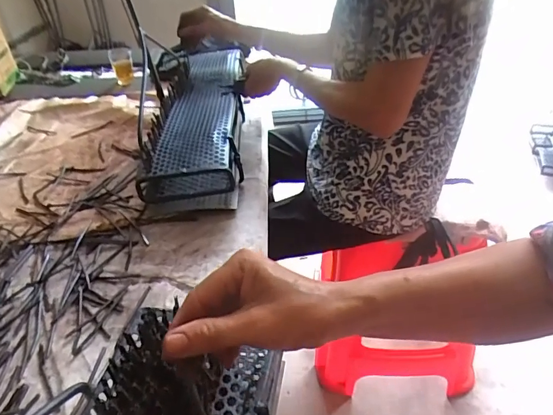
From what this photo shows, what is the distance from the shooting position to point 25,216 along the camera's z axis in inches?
28.11

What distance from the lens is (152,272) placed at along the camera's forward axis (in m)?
0.582

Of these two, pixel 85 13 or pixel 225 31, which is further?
pixel 85 13

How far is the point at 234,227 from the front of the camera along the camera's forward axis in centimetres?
66.6

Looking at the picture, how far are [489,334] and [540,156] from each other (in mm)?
1981

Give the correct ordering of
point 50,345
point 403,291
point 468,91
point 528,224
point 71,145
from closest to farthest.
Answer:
point 403,291
point 50,345
point 468,91
point 71,145
point 528,224

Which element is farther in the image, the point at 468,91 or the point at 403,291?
the point at 468,91

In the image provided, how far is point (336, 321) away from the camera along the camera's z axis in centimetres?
28.9

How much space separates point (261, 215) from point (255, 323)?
407 millimetres

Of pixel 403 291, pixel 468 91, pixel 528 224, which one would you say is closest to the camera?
pixel 403 291

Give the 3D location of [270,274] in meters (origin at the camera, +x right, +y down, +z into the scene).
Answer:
(-0.004, 0.045, 0.287)

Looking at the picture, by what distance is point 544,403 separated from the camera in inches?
39.71

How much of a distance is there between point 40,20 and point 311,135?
5.063 ft

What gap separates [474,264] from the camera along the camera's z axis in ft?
1.155

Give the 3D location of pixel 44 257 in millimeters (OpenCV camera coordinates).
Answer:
(-340, 73, 622)

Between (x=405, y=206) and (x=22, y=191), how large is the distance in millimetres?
702

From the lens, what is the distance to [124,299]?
54.3cm

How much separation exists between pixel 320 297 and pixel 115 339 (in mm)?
315

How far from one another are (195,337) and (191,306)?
22 millimetres

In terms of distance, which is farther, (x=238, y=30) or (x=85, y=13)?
(x=85, y=13)

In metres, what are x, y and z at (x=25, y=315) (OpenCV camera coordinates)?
(-0.317, 0.136, 0.536)

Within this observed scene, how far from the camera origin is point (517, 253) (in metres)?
0.360

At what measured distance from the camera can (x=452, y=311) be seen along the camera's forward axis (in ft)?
1.103
